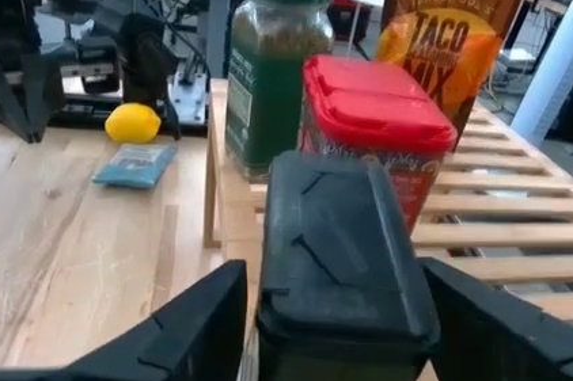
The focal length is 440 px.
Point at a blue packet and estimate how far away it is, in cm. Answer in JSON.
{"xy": [135, 163], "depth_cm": 51.9}
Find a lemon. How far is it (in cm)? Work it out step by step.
Position in the image: (131, 122)
Edge pixels: (105, 122), (160, 122)
Apparent span = 160 - 105 = 55 px
True span ≈ 6.9 cm
Distance from the camera = focal length * true span / apparent span = 440 * 6.9 / 55 = 55.2 cm
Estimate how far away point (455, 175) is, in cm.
29.0
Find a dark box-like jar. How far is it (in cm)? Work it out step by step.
Position in the image: (345, 277)
Edge pixels: (258, 299), (440, 325)
Apparent span = sqrt((440 - 258)^2 + (325 - 299)^2) = 184 px
True span ≈ 3.3 cm
Distance from the camera = focal length * true span / apparent span = 440 * 3.3 / 184 = 7.9 cm
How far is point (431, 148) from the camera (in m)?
0.144
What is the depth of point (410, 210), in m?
0.160
